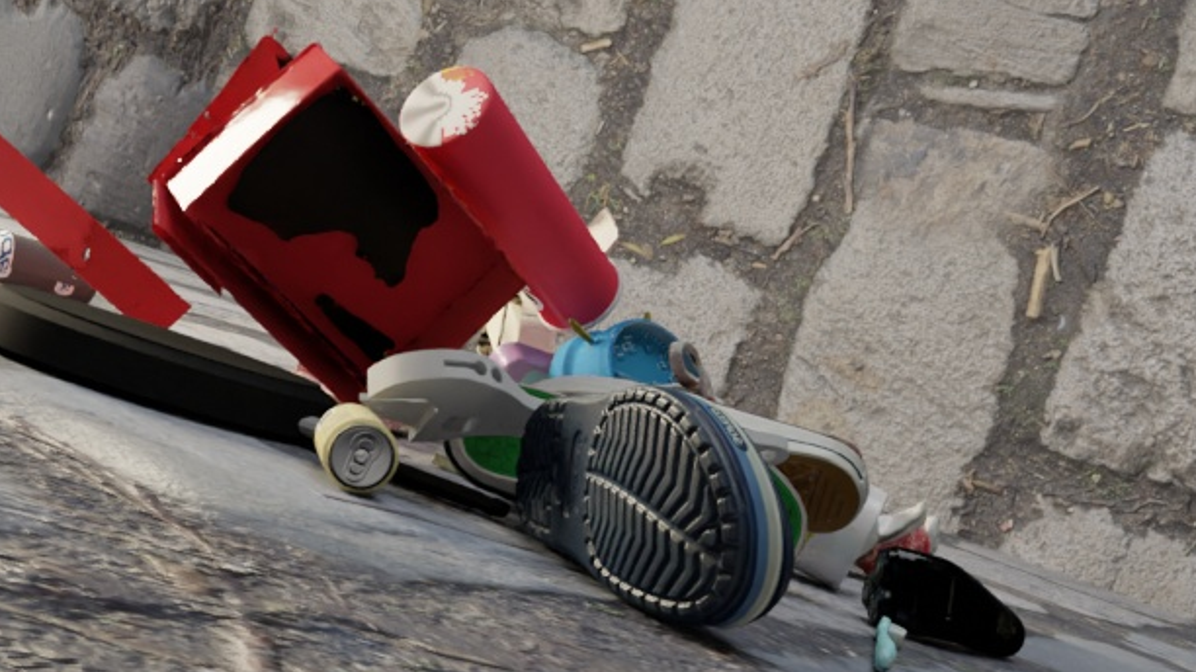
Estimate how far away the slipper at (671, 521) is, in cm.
90.3
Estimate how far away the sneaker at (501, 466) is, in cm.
112.0
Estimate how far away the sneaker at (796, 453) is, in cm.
118.4
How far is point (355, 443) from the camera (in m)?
0.92
